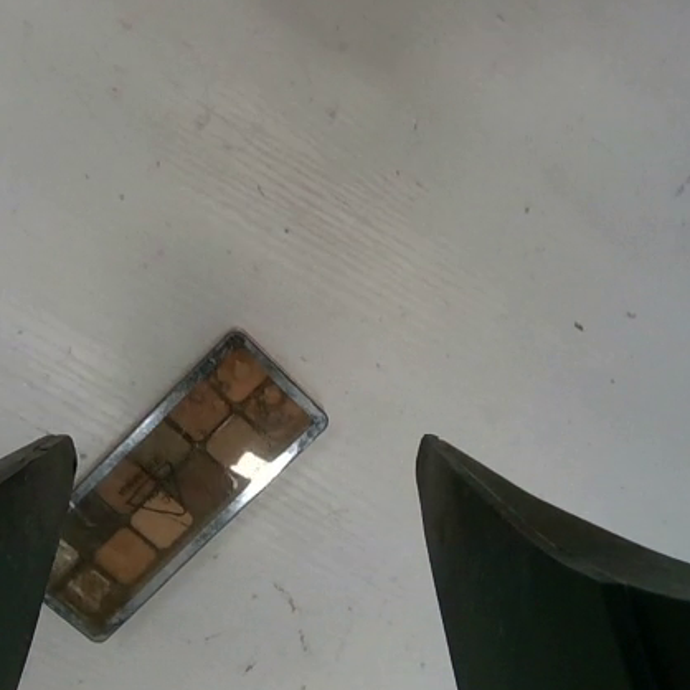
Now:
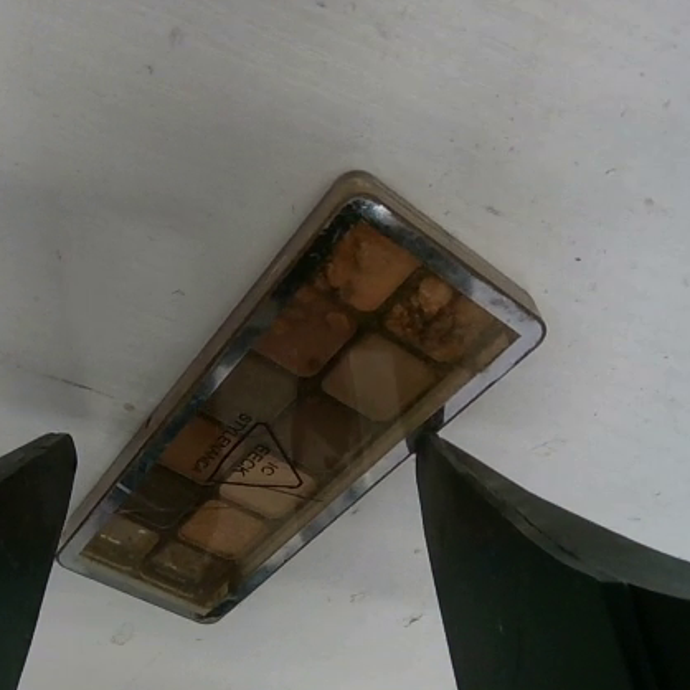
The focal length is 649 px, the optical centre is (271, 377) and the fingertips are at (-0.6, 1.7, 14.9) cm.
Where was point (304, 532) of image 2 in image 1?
[177, 559]
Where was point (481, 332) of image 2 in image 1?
[295, 422]
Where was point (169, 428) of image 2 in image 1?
[109, 462]
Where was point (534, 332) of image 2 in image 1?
[322, 421]
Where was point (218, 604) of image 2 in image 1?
[108, 625]
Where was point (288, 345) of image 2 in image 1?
[190, 417]
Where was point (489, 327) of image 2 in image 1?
[299, 419]
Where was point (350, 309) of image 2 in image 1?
[227, 399]
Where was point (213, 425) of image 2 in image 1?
[135, 465]
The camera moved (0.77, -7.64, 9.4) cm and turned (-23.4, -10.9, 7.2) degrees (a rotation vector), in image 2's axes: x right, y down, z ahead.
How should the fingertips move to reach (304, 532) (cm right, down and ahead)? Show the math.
Same point in image 1: (177, 559)
Lens distortion: small
Without the rotation = (177, 559) rotated by (23.4, 10.9, -7.2) degrees = (310, 291)
Parallax in y = 291 - 532 = -241 px
Pixels from centre = 291 - 377 = -86 px
Depth = (focal length * move down - pixels from centre * move ahead) / parallax = (649 * (-7.64) - (-86) * 9.4) / (-241) = (-4958.36 - (-808.4)) / (-241) = -4149.96 / (-241) = 17.2 cm
Right of the camera = (x - centre x) * depth / focal length = (304 - 271) * 17.2 / 649 = 0.9 cm
Down from the camera = (y - centre y) * depth / focal length = (532 - 377) * 17.2 / 649 = 4.1 cm
Offset = (right, down, depth) - fingertips = (0.9, 4.1, 17.2) - (-0.6, 1.7, 14.9) = (1.5, 2.4, 2.3) cm
Between the fingers? no
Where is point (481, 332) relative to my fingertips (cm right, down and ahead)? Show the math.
Same point in image 1: (295, 422)
Lens distortion: small
Without the rotation = (295, 422) rotated by (23.4, 10.9, -7.2) degrees = (416, 133)
Parallax in y = 133 - 332 = -199 px
Pixels from centre = 133 - 377 = -244 px
Depth = (focal length * move down - pixels from centre * move ahead) / parallax = (649 * (-7.64) - (-244) * 9.4) / (-199) = (-4958.36 - (-2293.6)) / (-199) = -2664.76 / (-199) = 13.4 cm
Right of the camera = (x - centre x) * depth / focal length = (481 - 271) * 13.4 / 649 = 4.3 cm
Down from the camera = (y - centre y) * depth / focal length = (332 - 377) * 13.4 / 649 = -0.9 cm
Offset = (right, down, depth) - fingertips = (4.3, -0.9, 13.4) - (-0.6, 1.7, 14.9) = (4.9, -2.6, -1.5) cm
Between the fingers? no
